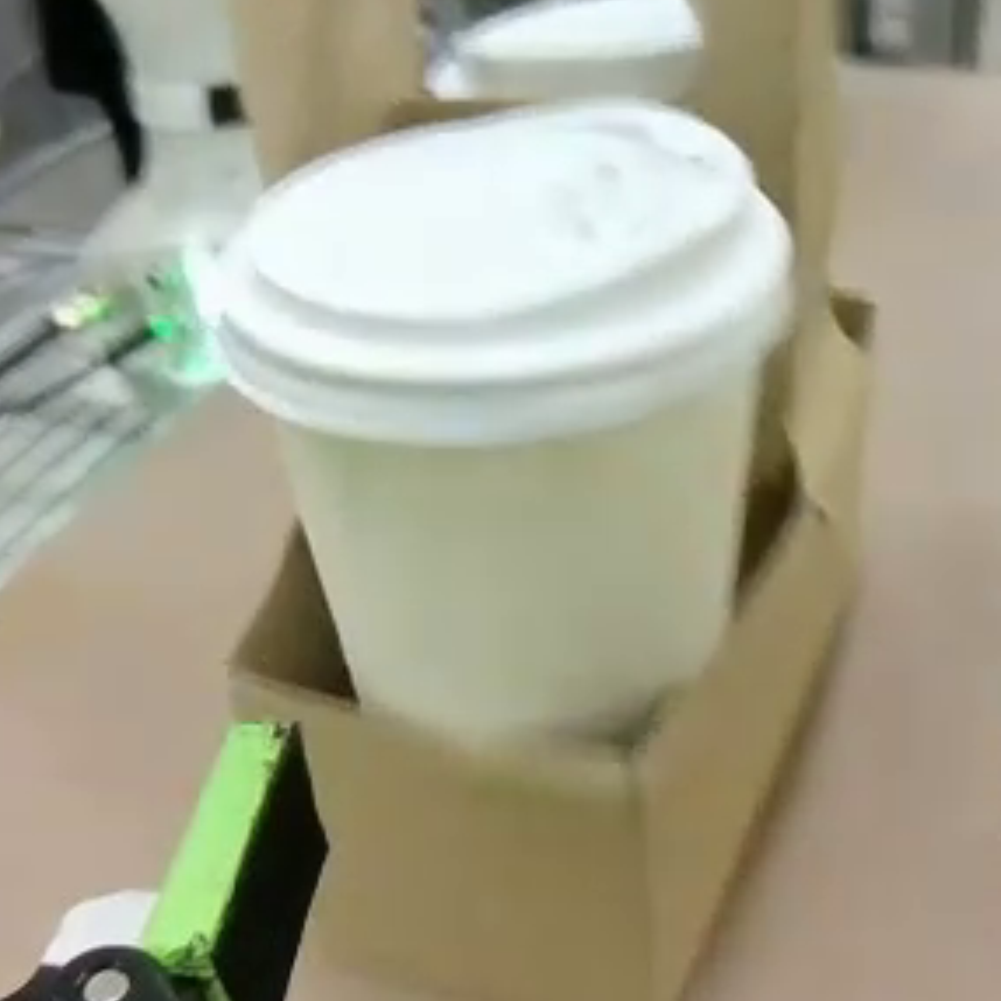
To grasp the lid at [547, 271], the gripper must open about 85 mm.
